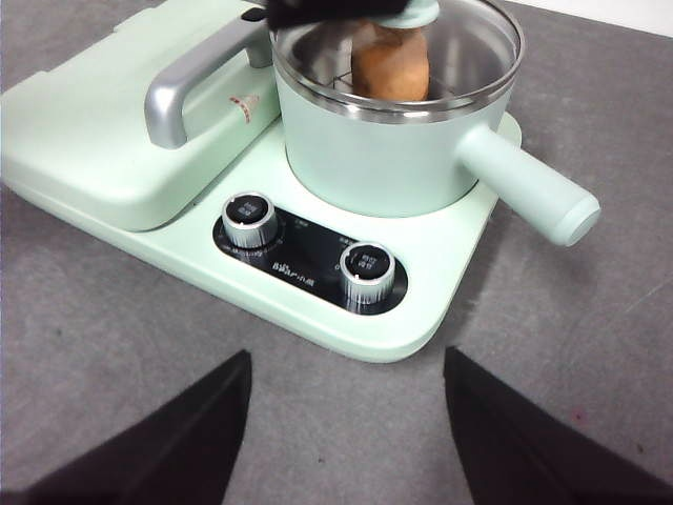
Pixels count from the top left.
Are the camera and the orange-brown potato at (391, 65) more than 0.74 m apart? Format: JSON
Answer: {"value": false}
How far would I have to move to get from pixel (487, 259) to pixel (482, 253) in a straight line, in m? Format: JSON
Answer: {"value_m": 0.007}
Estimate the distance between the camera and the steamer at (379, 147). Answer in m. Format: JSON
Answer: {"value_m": 0.280}
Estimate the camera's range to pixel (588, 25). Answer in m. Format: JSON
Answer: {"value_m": 0.607}
